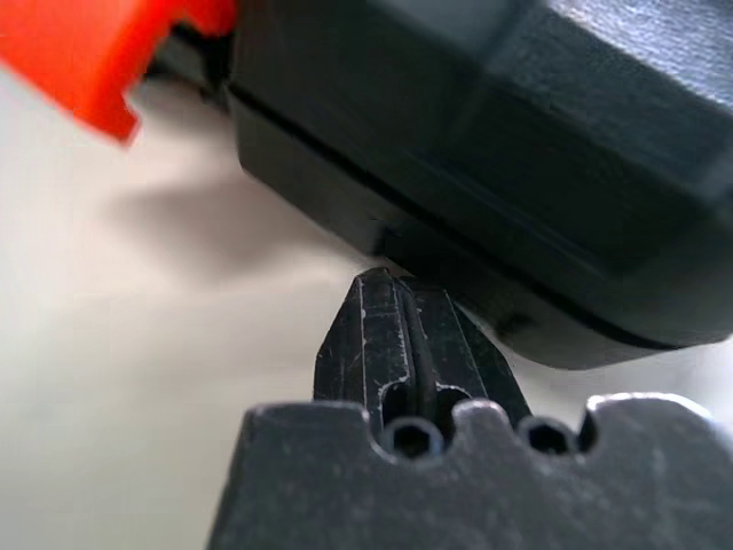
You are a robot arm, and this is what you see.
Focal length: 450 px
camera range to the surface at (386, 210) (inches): 3
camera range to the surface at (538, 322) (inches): 3
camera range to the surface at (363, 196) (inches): 3
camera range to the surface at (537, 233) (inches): 3
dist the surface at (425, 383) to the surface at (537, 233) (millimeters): 28
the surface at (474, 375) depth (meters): 0.06
